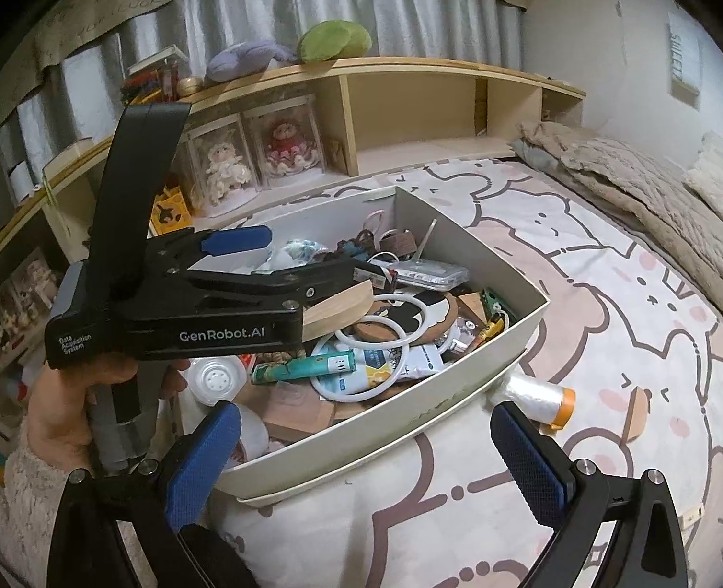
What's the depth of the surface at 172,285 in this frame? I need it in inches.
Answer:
Estimated at 4.4 in.
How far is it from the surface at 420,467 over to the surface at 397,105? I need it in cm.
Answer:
That's roughly 96.3 cm.
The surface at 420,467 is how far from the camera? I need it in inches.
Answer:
I'd say 9.1 in.
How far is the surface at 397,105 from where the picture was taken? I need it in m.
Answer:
The depth is 0.811 m.
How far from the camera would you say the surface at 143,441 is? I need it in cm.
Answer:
Estimated at 12.8 cm.
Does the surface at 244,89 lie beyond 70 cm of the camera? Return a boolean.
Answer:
false
